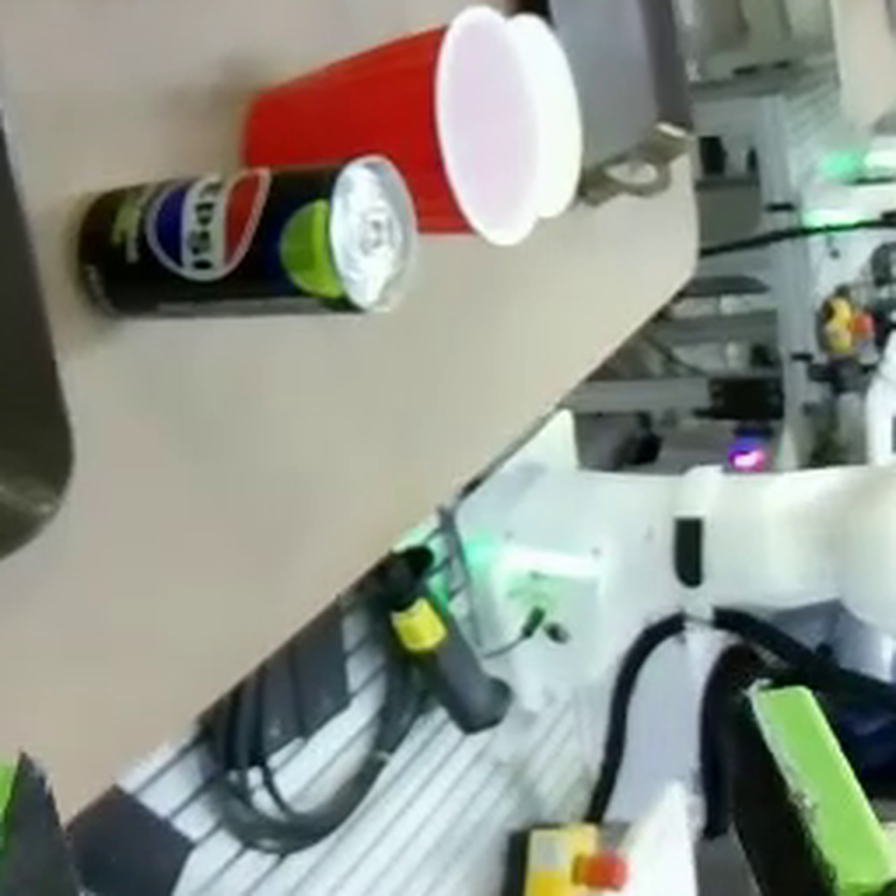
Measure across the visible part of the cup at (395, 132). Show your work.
True size ~ 7.8 cm
Endpoints: (365, 54), (435, 233)
Apparent size = sqrt((435 - 365)**2 + (233 - 54)**2) = 192 px
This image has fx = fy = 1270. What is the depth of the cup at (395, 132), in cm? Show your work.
Depth = focal length * true size / apparent size = 1270 * 7.8 / 192 = 51.6 cm
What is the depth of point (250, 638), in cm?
52.7
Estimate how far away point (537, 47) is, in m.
0.578
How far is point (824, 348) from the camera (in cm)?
248.3
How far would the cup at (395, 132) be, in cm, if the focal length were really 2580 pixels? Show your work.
Depth = focal length * true size / apparent size = 2580 * 7.8 / 192 = 104.8 cm
